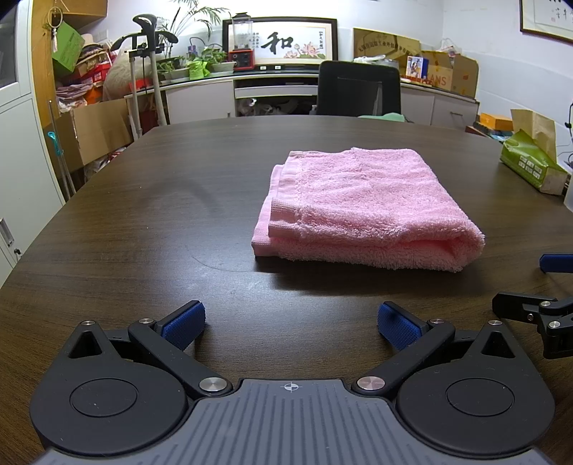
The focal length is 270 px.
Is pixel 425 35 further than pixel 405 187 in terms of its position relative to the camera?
Yes

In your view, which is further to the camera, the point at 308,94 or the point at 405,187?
the point at 308,94

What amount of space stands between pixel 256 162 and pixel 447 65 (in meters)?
1.942

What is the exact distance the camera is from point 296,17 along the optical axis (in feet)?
4.986

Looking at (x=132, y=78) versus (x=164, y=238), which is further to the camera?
(x=132, y=78)

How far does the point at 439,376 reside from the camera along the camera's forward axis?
58 mm

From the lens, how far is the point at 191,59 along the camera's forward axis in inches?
56.43

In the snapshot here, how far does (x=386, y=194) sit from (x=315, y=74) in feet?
4.975

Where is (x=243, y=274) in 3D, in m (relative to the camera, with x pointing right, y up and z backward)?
(-0.036, -0.023, -0.188)

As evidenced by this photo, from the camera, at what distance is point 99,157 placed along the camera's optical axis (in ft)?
3.939

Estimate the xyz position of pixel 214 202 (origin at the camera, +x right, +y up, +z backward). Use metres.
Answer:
(-0.081, 0.040, -0.266)

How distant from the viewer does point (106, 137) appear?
123.5 cm

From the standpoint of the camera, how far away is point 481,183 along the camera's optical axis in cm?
33.0

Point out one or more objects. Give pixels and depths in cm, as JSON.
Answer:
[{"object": "dark wood-grain table", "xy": [143, 222], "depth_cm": 24.1}]

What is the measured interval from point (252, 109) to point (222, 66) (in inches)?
14.62

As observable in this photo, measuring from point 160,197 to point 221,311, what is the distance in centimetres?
18.6

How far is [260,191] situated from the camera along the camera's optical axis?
0.284 metres

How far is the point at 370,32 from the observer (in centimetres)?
159.1
